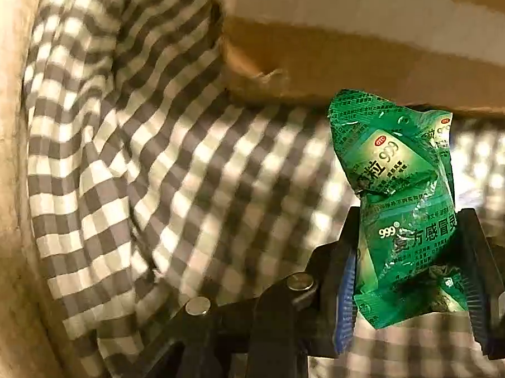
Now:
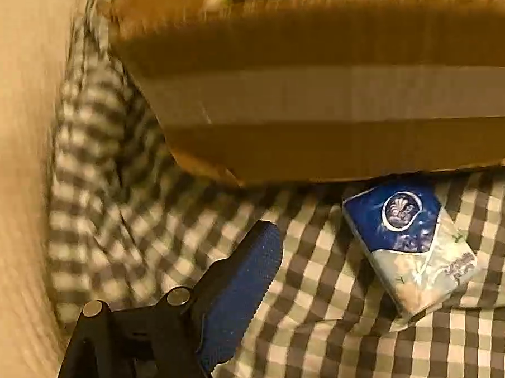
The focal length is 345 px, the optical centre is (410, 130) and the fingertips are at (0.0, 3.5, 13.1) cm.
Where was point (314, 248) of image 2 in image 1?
[329, 169]
